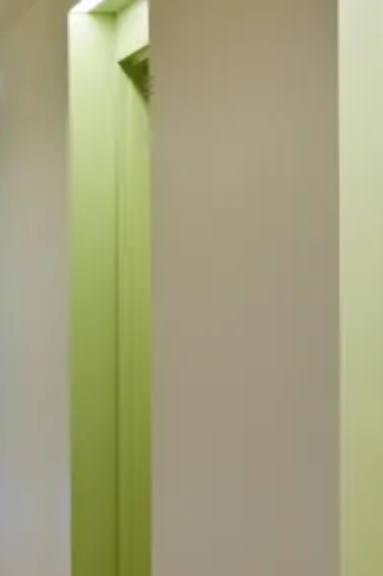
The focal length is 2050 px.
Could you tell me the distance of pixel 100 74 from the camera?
7986 millimetres

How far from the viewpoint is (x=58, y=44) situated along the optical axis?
823 cm

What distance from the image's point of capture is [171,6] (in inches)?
255

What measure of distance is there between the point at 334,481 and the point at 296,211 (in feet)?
2.39

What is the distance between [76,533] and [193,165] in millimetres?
2170

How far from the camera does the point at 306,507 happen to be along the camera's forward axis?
5063 mm

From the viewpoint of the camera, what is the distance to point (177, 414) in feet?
20.9

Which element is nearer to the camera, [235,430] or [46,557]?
[235,430]

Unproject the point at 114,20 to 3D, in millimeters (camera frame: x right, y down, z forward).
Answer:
(-302, -1041, 7992)

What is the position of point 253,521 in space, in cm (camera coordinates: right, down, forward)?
(17, 63, 554)

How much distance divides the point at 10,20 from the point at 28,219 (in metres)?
0.92

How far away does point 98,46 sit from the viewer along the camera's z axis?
798cm

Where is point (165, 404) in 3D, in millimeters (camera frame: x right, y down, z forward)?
(-82, 369, 6513)

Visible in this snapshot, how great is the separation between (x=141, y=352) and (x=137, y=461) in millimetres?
419

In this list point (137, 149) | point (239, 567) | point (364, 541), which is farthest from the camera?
point (137, 149)

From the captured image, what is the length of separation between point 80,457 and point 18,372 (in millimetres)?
1290

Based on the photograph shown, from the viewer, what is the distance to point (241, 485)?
5.67 metres

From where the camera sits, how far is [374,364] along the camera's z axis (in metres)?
4.81

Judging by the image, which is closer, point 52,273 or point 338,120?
point 338,120

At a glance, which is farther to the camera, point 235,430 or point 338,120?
point 235,430

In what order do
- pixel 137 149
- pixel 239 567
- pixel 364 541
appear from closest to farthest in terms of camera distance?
pixel 364 541 < pixel 239 567 < pixel 137 149

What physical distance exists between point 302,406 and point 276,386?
240 millimetres

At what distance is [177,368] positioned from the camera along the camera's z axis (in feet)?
20.9
